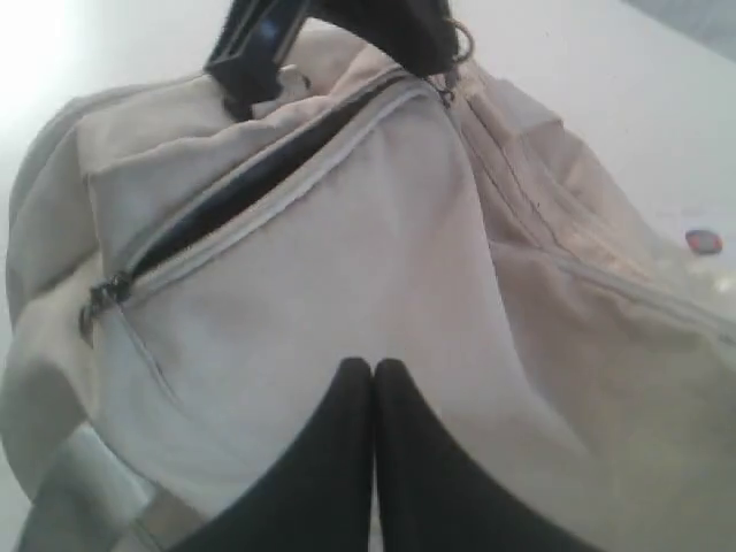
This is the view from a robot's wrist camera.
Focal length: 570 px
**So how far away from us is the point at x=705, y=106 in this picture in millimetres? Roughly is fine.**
548 mm

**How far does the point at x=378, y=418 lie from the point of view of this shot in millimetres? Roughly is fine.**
93 mm

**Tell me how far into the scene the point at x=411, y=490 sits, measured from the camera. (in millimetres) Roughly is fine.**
71 mm

